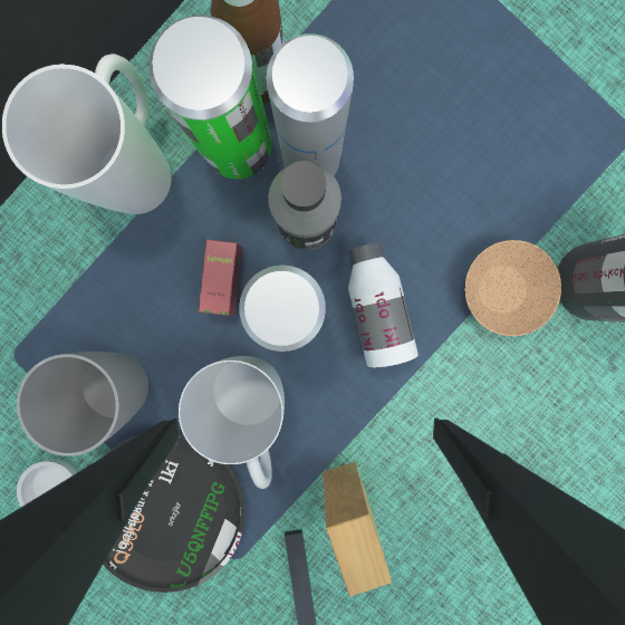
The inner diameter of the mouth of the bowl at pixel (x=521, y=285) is 8.4 centimetres.
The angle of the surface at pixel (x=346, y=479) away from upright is 0 deg.
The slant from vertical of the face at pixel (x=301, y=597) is 90 deg.
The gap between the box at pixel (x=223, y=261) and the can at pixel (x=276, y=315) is 2.8 centimetres.
